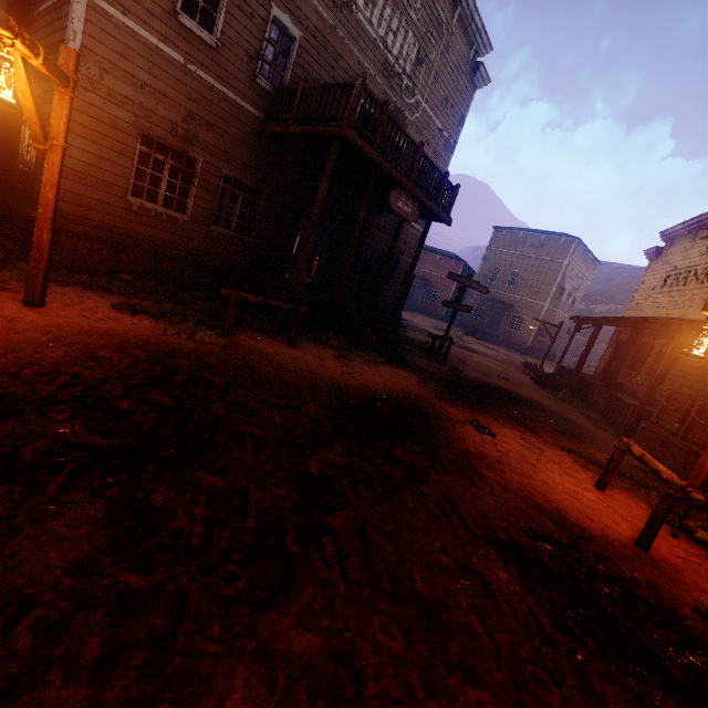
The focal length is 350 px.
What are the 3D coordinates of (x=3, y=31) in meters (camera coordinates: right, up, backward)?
(-3.16, 2.91, -3.20)

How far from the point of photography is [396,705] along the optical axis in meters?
1.77

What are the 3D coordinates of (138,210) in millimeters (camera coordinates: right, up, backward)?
(-4957, 3301, -8156)

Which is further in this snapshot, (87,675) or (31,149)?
(31,149)

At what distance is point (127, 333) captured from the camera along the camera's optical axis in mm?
5375

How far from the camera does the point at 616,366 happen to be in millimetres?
13445

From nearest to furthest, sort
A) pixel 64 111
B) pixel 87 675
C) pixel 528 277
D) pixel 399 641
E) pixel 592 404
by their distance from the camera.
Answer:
pixel 87 675
pixel 399 641
pixel 64 111
pixel 592 404
pixel 528 277

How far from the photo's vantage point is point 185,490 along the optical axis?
269cm

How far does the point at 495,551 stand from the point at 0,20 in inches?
257

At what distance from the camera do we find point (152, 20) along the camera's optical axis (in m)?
7.08

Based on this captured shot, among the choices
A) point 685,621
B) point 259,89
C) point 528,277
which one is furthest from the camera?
point 528,277

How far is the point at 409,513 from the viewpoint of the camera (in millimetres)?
3357

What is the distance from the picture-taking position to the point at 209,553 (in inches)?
88.0

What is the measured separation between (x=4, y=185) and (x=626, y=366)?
23.6 meters

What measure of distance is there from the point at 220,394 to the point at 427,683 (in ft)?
11.4

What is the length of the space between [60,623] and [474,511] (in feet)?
11.2

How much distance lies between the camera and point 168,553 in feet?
7.04

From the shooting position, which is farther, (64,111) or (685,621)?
(64,111)

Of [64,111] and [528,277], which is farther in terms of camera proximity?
[528,277]

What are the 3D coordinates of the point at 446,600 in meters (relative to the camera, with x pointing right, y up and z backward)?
(0.65, -1.74, -2.51)

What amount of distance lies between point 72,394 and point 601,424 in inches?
507

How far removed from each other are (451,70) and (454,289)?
2603cm

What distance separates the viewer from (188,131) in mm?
8281
